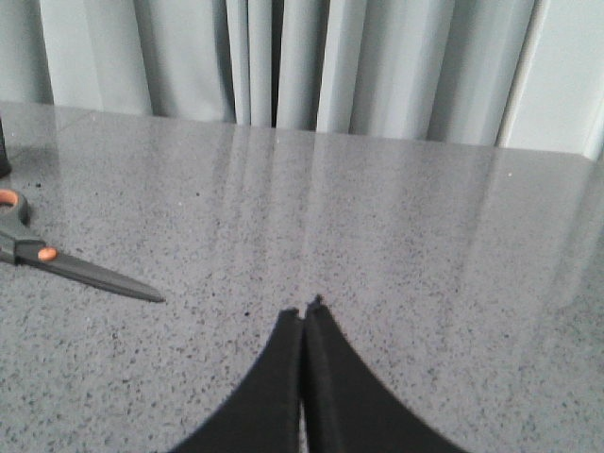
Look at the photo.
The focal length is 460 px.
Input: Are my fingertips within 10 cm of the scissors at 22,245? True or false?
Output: False.
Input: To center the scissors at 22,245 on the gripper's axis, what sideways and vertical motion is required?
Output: Left: 17.3 cm, down: 4.7 cm.
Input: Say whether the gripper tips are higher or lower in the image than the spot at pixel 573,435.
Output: Higher.
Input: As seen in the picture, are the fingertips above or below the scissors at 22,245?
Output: Below.
